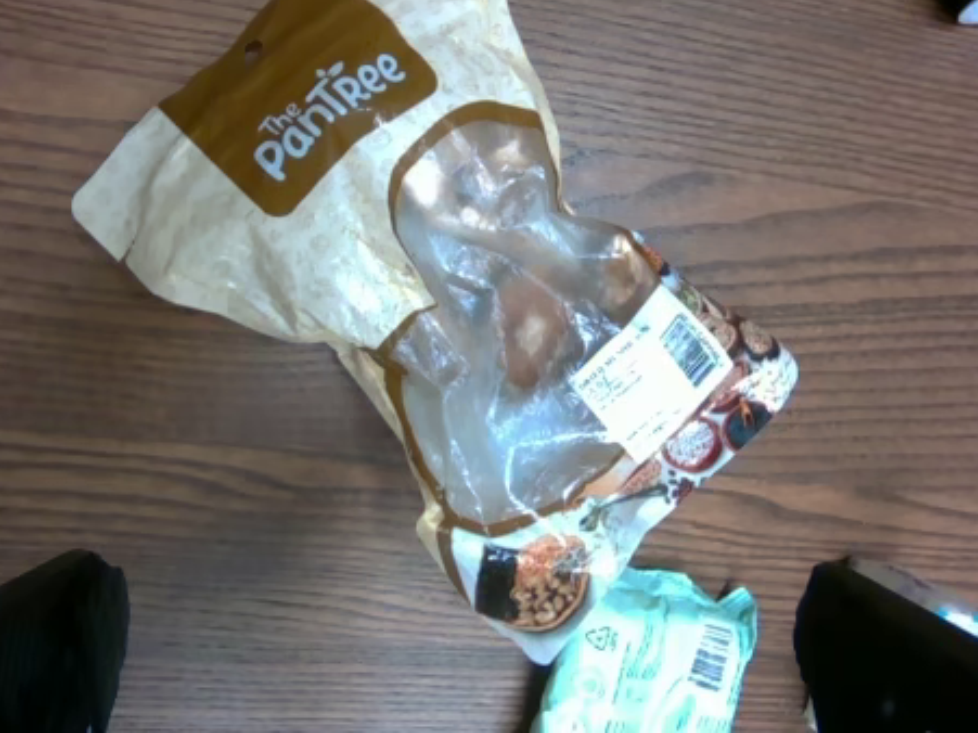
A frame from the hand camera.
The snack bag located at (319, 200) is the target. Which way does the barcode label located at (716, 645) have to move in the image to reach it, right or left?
Left
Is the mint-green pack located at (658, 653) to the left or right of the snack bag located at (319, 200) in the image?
Right
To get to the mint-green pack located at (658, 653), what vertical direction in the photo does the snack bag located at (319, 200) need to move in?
Down
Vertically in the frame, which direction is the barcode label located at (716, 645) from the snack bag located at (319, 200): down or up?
Down
